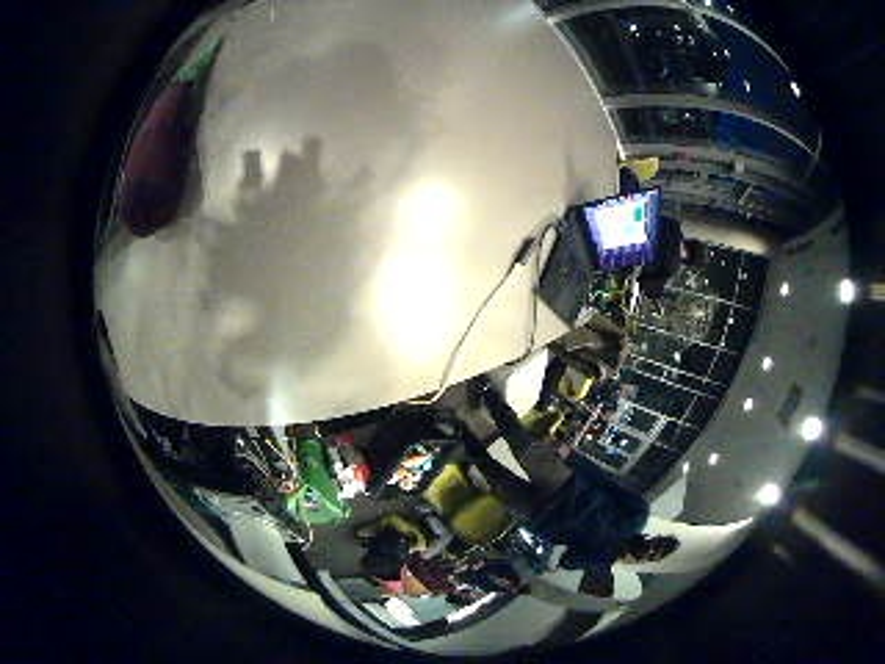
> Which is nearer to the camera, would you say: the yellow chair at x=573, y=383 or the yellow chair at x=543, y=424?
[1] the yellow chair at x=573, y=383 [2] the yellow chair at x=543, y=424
[2]
